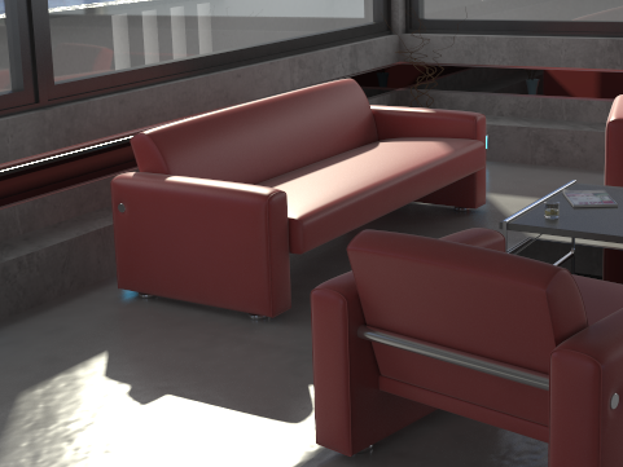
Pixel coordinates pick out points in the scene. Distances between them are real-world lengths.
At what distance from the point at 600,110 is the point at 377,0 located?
6.92 ft

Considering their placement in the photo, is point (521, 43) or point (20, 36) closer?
point (20, 36)

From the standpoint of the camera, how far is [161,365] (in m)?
5.26

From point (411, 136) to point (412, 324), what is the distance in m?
3.93

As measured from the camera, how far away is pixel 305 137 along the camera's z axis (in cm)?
716

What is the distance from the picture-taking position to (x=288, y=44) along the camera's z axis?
28.3 feet

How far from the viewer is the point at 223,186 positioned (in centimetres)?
573

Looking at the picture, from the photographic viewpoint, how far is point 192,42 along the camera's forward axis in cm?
772

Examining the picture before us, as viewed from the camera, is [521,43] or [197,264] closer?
[197,264]

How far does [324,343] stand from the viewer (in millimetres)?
4184

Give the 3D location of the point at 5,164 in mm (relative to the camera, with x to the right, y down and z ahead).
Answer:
(-1679, -376, 6240)

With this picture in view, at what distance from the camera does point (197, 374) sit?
5140 millimetres

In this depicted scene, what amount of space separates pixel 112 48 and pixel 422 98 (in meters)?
3.63

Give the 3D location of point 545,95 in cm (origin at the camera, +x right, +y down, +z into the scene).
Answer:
(190, -113, 934)

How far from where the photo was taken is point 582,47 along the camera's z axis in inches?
358

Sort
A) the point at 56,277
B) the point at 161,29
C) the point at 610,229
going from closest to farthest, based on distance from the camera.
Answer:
the point at 610,229 < the point at 56,277 < the point at 161,29

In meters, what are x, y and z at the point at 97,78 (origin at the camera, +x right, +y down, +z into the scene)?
(-1.30, -0.94, 6.90)

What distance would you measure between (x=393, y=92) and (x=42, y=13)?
4.14 metres

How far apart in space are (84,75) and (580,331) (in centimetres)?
413

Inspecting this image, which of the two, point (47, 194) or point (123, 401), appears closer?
point (123, 401)

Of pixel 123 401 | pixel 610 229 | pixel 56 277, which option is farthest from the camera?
pixel 56 277

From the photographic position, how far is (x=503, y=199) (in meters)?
8.06

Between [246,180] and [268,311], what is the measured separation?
116 centimetres
